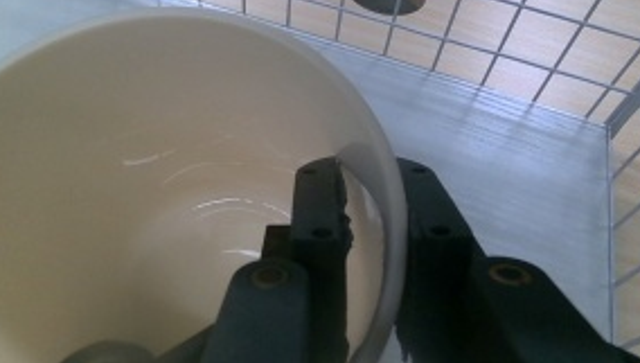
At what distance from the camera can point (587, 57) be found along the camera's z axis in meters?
0.280

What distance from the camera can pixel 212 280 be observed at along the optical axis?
0.528ft

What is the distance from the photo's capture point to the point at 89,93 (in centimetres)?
12.5

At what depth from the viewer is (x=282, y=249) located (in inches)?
3.27

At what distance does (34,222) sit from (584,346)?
125 mm

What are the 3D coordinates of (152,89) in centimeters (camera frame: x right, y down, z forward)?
(-4.6, -2.5, 13.4)

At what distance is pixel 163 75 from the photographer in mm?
130

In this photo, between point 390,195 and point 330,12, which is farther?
point 330,12

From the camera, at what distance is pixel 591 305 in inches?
6.86

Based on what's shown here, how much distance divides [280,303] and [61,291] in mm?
95

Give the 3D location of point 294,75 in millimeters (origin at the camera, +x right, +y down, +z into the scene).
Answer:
(-6, -25, 116)

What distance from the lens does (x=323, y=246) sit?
77 mm

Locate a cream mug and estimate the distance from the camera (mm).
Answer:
[120,226], 159 mm

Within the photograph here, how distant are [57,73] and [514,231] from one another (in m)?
0.163

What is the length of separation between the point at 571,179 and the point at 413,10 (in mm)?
144

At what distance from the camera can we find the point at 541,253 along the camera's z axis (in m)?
0.185

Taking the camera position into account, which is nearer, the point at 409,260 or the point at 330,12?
the point at 409,260

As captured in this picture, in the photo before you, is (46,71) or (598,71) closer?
(46,71)
